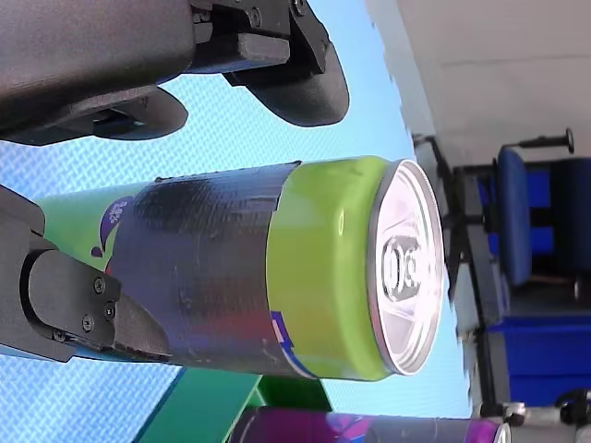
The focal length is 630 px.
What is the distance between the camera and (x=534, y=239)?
9.221 ft

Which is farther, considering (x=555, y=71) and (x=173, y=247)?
(x=555, y=71)

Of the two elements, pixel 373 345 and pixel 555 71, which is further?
pixel 555 71

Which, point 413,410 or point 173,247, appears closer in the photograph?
point 173,247

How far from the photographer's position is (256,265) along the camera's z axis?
0.465 ft

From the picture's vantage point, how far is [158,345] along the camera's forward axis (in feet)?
0.526

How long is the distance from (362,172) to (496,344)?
3301mm

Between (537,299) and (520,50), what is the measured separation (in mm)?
1433

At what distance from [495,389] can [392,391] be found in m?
3.087

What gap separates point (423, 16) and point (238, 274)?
8.078 feet

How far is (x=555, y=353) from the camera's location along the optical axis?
3.012 m

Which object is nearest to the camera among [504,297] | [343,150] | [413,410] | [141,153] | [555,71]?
[141,153]

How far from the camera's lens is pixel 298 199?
0.142 m

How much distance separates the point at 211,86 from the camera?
12.69 inches

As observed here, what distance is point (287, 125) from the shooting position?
0.389 m

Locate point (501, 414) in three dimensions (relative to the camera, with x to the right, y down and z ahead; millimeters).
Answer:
(1000, 648, 2226)

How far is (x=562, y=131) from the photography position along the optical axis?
7.510 ft

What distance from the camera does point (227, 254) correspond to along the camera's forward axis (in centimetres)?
14.7

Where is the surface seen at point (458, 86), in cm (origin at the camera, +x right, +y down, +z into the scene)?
(86.5, -69.9, 239.7)

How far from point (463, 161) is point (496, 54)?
54.9 cm

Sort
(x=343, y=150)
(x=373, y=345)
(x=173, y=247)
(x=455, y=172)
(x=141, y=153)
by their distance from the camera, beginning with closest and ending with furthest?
1. (x=373, y=345)
2. (x=173, y=247)
3. (x=141, y=153)
4. (x=343, y=150)
5. (x=455, y=172)

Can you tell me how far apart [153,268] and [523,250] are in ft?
6.896

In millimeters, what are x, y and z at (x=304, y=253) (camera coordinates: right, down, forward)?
(11, 0, 135)
